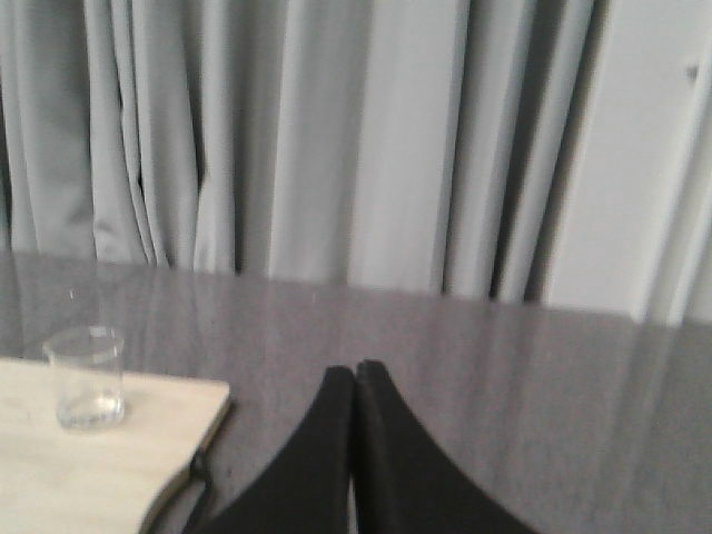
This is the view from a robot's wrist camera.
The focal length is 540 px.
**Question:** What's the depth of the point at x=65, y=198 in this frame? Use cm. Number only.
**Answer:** 76.5

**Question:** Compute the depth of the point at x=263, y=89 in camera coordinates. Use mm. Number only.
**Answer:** 727

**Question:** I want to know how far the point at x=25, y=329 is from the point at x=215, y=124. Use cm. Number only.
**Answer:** 32.9

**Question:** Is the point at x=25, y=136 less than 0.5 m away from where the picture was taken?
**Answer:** No

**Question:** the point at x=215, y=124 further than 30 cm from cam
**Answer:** Yes

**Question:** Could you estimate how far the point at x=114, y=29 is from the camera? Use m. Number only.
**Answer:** 0.690

